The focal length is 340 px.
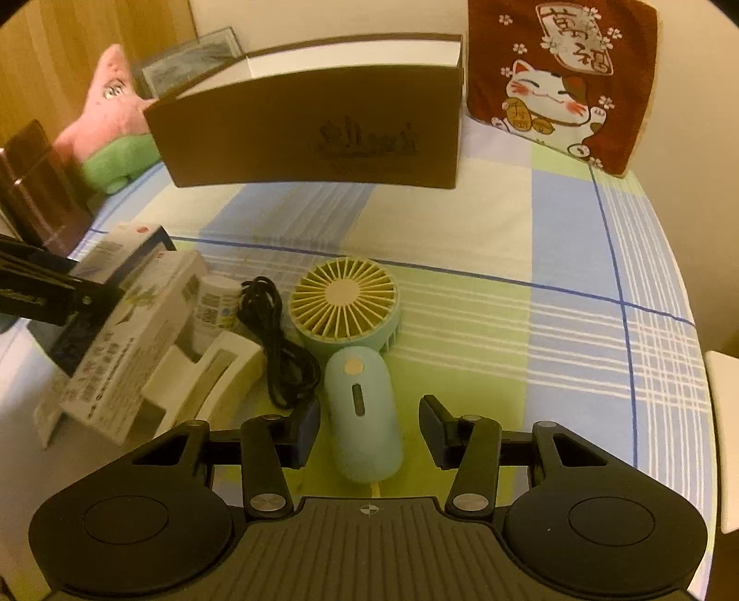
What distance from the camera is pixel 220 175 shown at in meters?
0.346

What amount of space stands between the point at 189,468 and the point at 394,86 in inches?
11.04

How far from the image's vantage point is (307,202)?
0.311 meters

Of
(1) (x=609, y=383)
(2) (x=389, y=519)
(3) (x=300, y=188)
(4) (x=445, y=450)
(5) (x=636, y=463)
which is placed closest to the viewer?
(2) (x=389, y=519)

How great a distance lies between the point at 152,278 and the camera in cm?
18.7

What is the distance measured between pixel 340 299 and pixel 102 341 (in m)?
0.145

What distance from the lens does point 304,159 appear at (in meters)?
0.311

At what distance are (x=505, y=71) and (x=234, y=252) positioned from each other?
0.374 meters

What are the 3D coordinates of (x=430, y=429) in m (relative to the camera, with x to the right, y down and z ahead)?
(0.021, 0.038, 0.114)

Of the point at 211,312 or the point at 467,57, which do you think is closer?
the point at 211,312

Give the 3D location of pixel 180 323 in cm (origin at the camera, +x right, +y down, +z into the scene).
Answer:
(-11.4, 0.2, 18.7)

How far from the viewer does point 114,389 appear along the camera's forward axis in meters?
0.138

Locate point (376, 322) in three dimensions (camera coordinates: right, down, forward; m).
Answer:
(0.004, 0.002, 0.183)

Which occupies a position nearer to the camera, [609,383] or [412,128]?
[609,383]

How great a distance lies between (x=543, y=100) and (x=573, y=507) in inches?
16.77

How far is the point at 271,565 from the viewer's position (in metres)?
0.041

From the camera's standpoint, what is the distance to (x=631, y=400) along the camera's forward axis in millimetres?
165

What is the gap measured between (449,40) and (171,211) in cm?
42.8

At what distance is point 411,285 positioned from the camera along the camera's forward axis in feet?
0.783

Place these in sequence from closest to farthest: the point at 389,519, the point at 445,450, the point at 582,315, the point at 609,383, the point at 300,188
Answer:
the point at 389,519
the point at 445,450
the point at 609,383
the point at 582,315
the point at 300,188

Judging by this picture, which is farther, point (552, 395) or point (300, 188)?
point (300, 188)

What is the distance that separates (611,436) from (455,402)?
99 millimetres

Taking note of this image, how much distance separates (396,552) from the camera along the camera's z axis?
0.045 m
